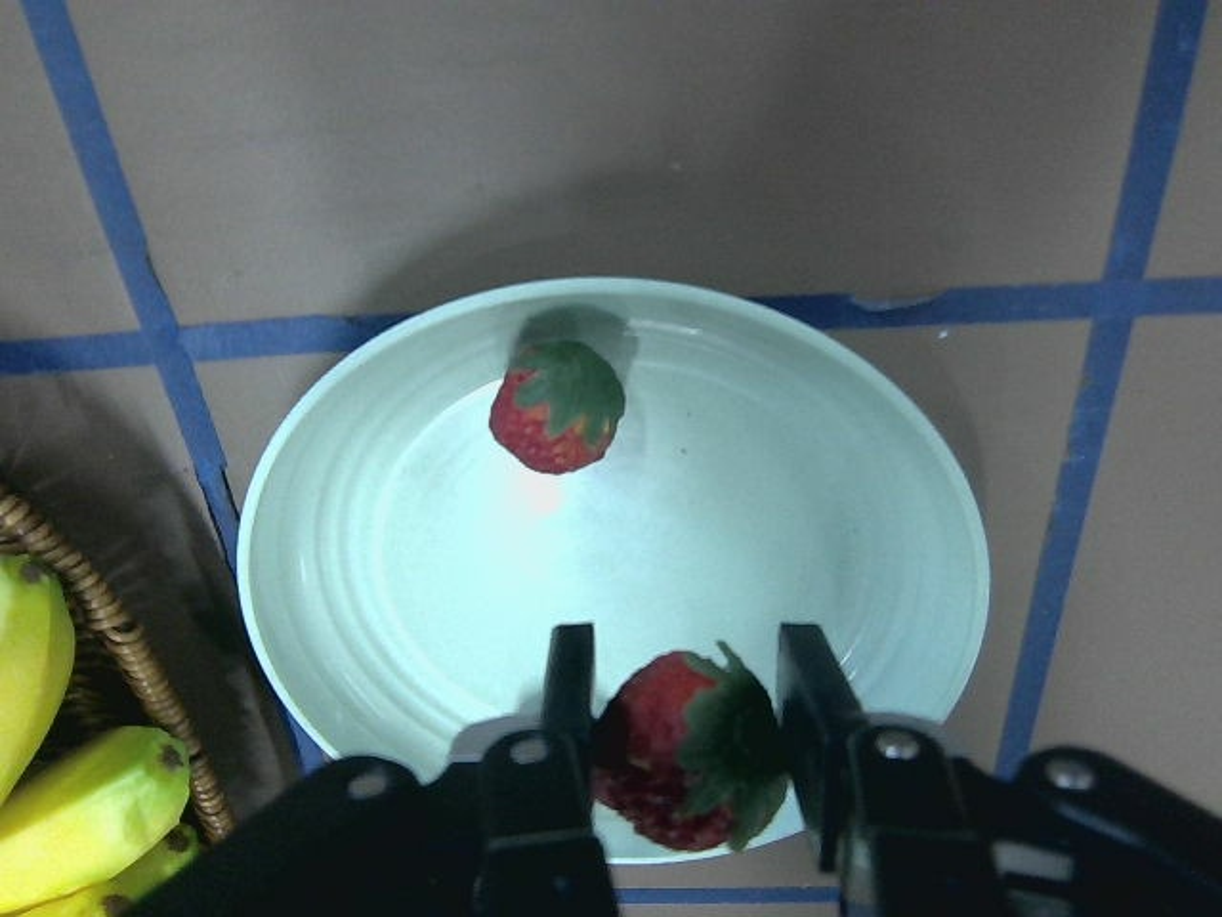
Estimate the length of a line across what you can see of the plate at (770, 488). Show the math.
Physical size ≈ 17.8 cm
Edges: (239, 559), (960, 474)
Size in the image = √((960 - 239)² + (559 - 474)²) = 726 px
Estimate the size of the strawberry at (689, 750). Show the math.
Physical size ≈ 3.1 cm
Edges: (623, 684), (765, 826)
Size in the image = √((765 - 623)² + (826 - 684)²) = 201 px
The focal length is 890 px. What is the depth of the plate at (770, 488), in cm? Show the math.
Depth = focal length × physical size / size in the image = 890 × 17.8 / 726 = 21.8 cm
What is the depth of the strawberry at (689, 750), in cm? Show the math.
Depth = focal length × physical size / size in the image = 890 × 3.1 / 201 = 13.7 cm
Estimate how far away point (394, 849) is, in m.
0.100
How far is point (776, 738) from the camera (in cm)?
14.5
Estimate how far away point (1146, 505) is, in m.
0.243
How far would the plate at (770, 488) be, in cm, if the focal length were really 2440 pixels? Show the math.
Depth = focal length × physical size / size in the image = 2440 × 17.8 / 726 = 59.8 cm
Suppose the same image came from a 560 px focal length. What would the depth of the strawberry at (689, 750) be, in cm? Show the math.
Depth = focal length × physical size / size in the image = 560 × 3.1 / 201 = 8.6 cm
